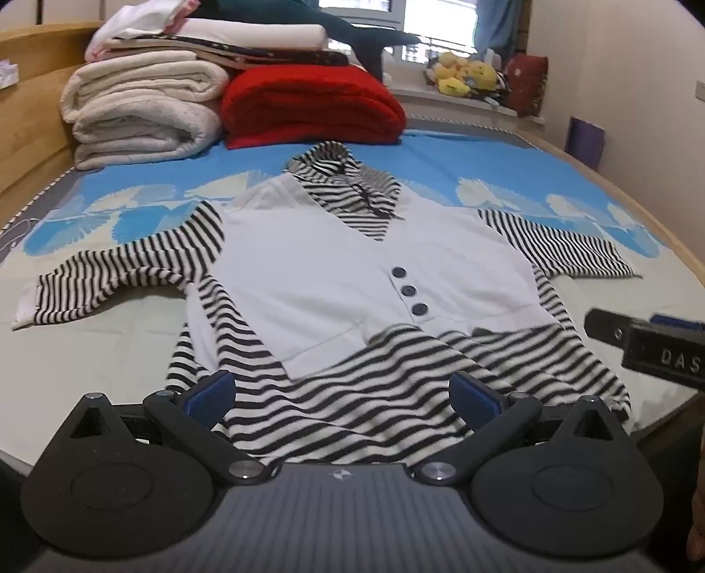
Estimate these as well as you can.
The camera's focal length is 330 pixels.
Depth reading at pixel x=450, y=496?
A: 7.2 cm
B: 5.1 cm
B
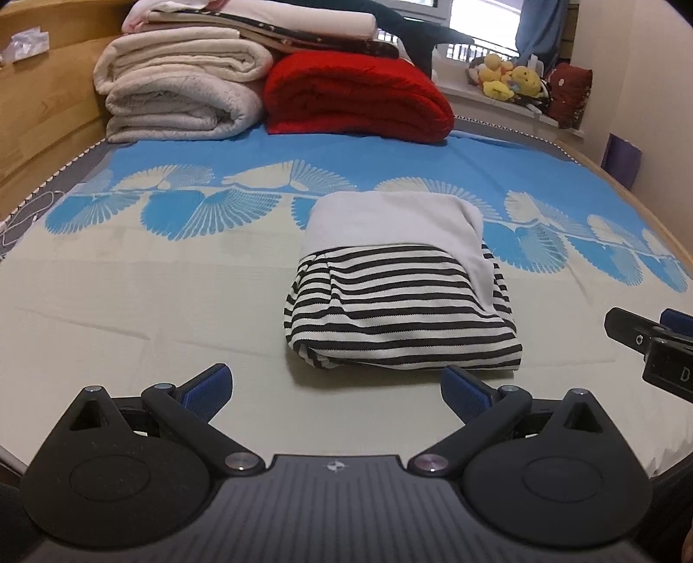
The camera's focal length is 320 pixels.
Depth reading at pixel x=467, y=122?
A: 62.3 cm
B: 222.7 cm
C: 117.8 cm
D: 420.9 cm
C
